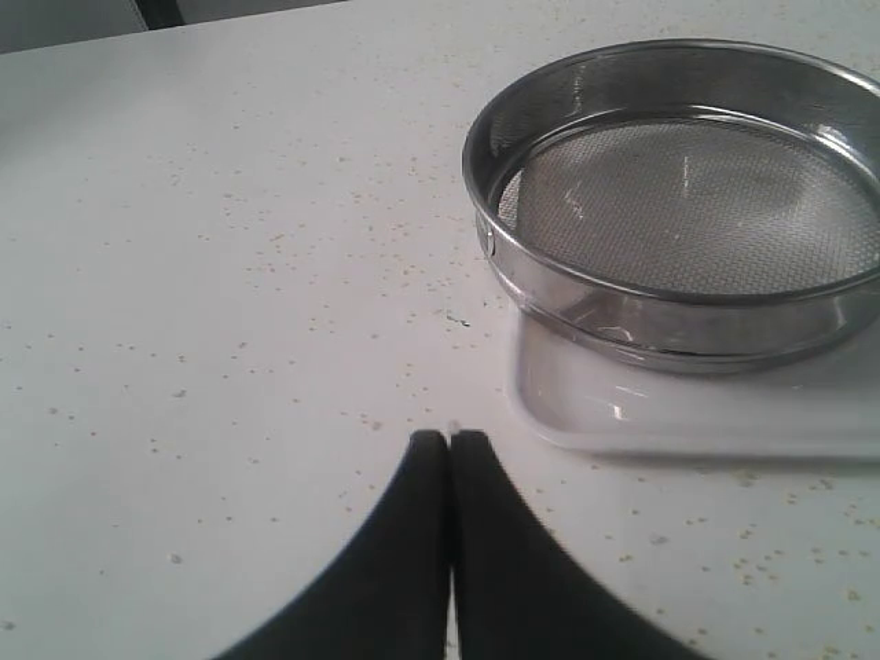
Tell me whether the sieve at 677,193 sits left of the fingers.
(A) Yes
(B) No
B
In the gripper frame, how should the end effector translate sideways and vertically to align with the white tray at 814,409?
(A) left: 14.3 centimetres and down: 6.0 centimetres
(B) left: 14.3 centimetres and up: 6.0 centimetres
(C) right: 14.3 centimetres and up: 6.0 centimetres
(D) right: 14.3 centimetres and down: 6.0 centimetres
D
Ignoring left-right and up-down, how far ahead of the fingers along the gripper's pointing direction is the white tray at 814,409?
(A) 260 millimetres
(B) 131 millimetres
B
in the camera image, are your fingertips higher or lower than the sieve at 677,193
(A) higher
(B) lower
B
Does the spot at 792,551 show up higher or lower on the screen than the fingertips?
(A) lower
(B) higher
A
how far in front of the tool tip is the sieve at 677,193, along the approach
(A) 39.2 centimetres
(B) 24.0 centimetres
B
